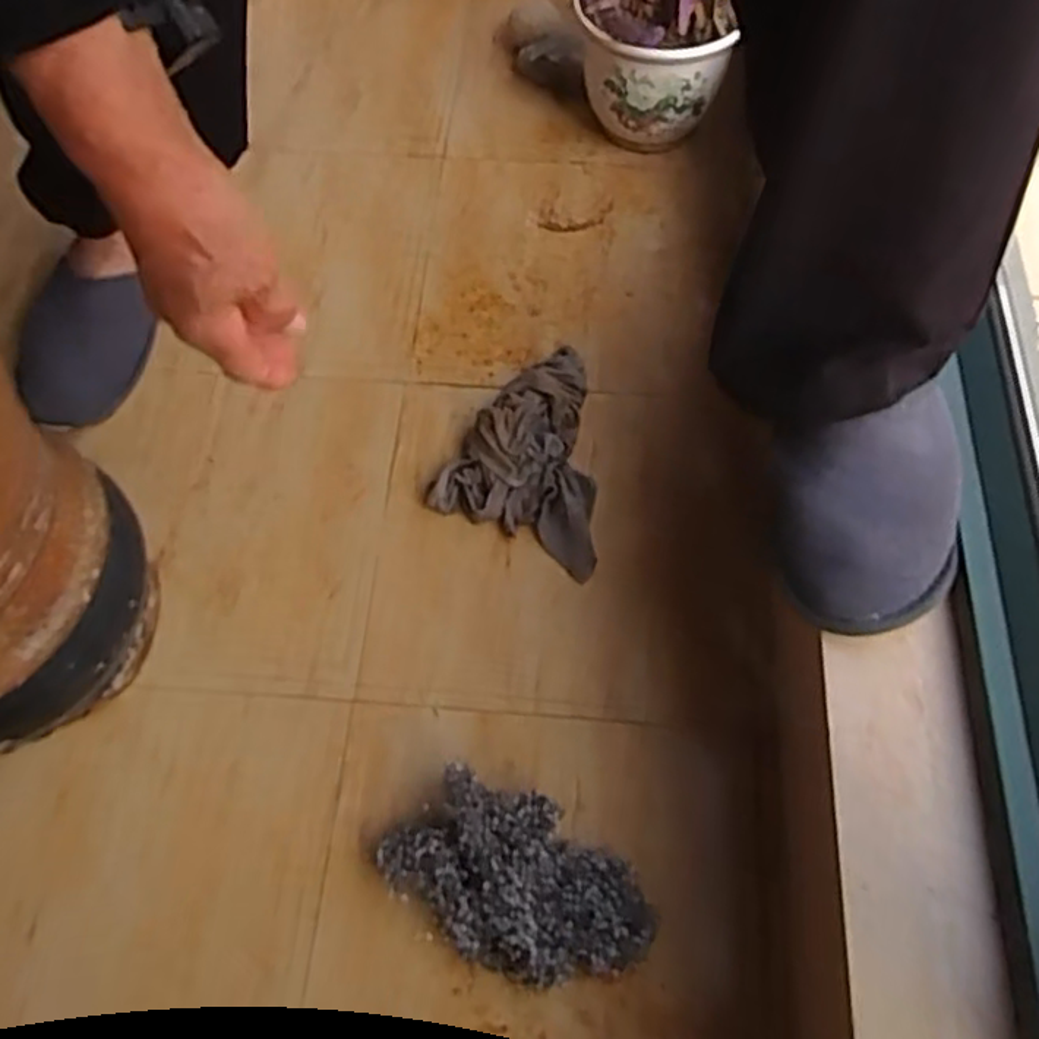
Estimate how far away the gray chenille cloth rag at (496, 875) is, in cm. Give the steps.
Endpoints: (445, 767), (643, 959)
Physical size ≈ 18.2 cm
Size in the image = sqrt((643 - 445)^2 + (959 - 767)^2) = 276 px
Focal length ≈ 890 px
Depth = focal length * physical size / size in the image = 890 * 18.2 / 276 = 58.7 cm
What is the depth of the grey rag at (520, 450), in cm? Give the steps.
Endpoints: (570, 345), (570, 577)
Physical size ≈ 19.5 cm
Size in the image = 577 - 345 = 232 px
Depth = focal length * physical size / size in the image = 890 * 19.5 / 232 = 74.8 cm
